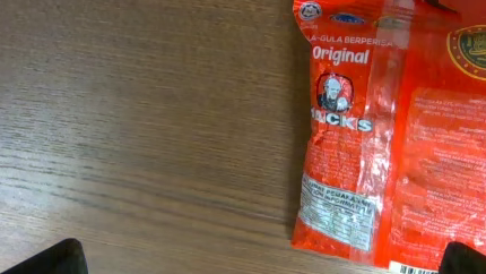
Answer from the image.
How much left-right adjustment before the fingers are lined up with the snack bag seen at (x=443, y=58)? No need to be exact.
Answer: 7 cm right
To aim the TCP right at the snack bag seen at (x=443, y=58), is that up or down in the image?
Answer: up
